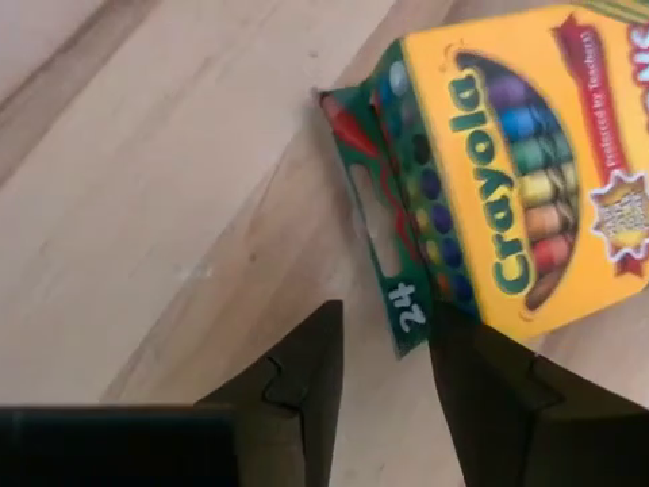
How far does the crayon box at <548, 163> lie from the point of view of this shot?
9.7 cm
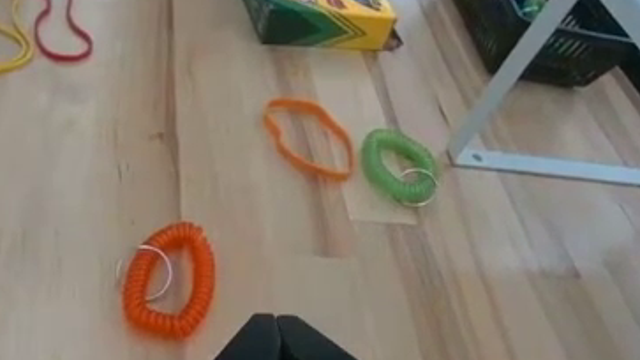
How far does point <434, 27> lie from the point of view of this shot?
49.0 cm
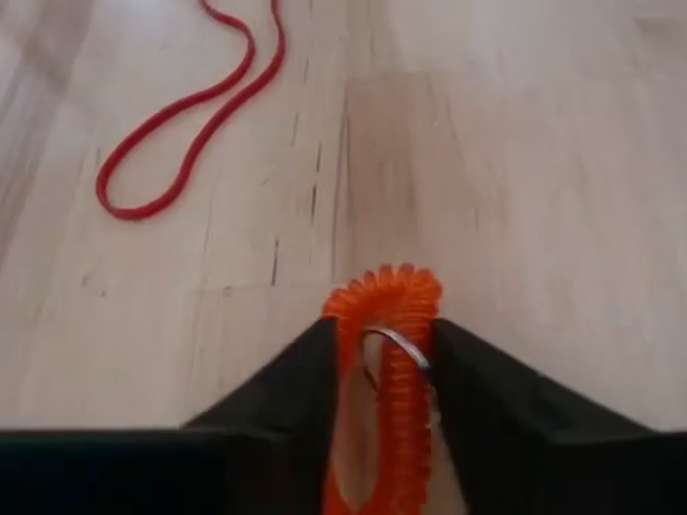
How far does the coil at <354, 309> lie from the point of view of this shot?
10.2 cm
